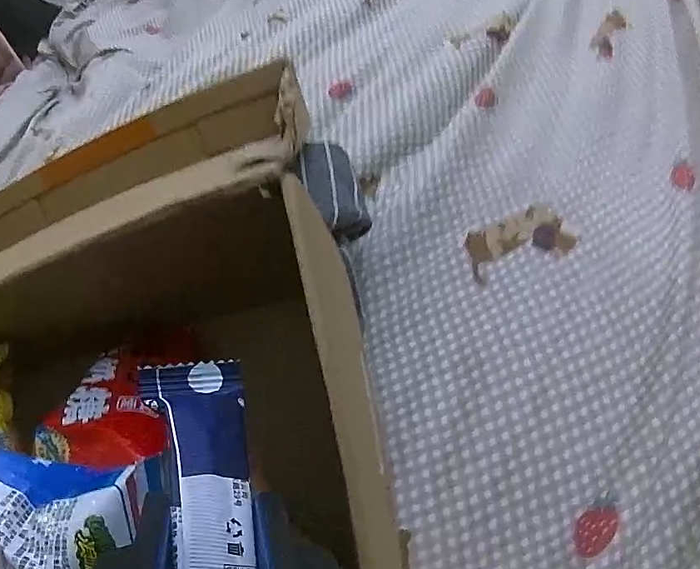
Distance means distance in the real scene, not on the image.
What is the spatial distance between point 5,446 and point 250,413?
12.6 cm

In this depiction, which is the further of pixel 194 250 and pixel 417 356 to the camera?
pixel 417 356

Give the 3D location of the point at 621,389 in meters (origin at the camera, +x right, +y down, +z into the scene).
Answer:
(0.138, 0.043, 0.226)

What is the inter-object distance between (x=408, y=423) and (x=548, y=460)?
7.4cm

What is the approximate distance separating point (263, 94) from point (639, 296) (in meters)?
0.25

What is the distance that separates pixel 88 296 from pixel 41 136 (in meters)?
0.60

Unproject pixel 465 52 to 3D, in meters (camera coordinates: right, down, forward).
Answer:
(0.114, -0.208, 0.422)

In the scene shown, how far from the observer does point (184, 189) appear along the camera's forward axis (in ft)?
0.57

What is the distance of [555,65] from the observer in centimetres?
37.3

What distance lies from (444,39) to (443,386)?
0.34 metres

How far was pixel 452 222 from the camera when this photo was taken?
0.32m

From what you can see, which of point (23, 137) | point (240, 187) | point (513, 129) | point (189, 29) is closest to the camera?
point (240, 187)

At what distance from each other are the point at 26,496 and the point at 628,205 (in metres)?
0.34

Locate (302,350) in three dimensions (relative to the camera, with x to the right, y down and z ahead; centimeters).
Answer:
(-2.3, 3.1, 24.4)

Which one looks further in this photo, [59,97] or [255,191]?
[59,97]

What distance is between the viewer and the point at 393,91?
0.42m

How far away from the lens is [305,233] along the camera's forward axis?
6.28 inches

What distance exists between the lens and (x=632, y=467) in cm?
20.2

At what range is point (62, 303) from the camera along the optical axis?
0.666 ft

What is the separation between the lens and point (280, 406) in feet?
0.78

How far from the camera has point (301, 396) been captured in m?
0.24

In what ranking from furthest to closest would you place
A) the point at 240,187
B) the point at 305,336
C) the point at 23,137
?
1. the point at 23,137
2. the point at 305,336
3. the point at 240,187
